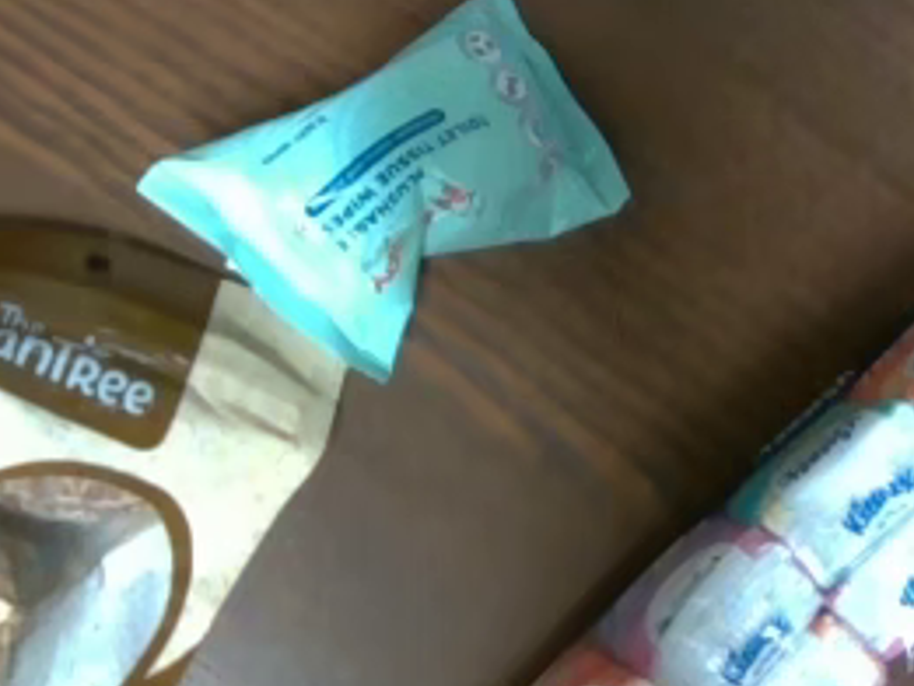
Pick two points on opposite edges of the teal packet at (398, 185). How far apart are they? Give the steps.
Physical span ≈ 11.6 cm
Opposite edges: (252, 283), (561, 77)
Apparent span = √((561 − 252)² + (283 − 77)²) = 371 px
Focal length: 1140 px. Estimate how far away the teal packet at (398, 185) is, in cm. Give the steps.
Depth = focal length × physical span ÷ apparent span = 1140 × 11.6 ÷ 371 = 35.6 cm
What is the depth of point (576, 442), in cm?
37.3
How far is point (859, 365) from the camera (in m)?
0.389
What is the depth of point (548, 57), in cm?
37.7
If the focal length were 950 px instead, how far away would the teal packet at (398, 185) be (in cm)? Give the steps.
Depth = focal length × physical span ÷ apparent span = 950 × 11.6 ÷ 371 = 29.7 cm
